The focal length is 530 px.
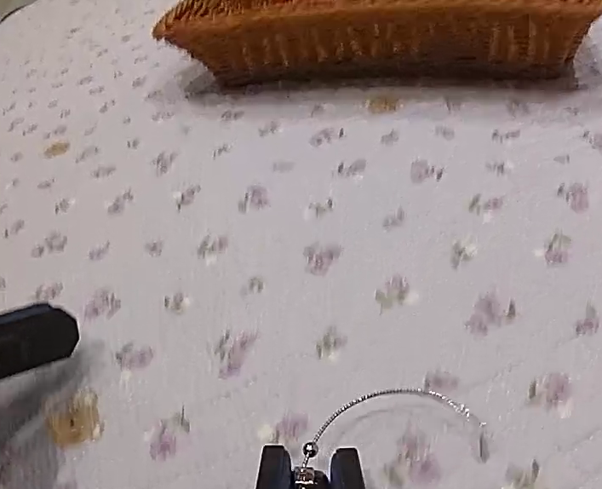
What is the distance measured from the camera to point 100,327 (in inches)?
7.83

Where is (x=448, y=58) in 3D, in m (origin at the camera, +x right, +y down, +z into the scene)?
(0.088, -0.116, 0.297)

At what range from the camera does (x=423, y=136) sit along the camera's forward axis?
0.262m

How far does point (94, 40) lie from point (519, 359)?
54.2cm

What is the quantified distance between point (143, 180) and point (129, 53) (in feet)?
0.802

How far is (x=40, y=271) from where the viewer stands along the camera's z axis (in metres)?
0.234

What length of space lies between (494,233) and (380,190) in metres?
0.057

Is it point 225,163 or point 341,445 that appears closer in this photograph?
point 341,445

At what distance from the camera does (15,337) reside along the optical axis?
153mm

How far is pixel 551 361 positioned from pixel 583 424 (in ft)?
0.081

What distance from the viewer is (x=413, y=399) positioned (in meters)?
0.149

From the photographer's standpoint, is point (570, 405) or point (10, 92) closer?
point (570, 405)

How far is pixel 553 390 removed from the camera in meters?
0.141

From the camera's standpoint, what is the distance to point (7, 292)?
0.227 m

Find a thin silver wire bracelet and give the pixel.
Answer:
(312, 487)

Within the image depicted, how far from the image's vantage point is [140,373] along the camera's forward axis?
17.6 cm

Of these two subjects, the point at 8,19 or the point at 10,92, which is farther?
the point at 8,19

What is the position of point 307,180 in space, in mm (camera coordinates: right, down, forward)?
(3, -31, 249)
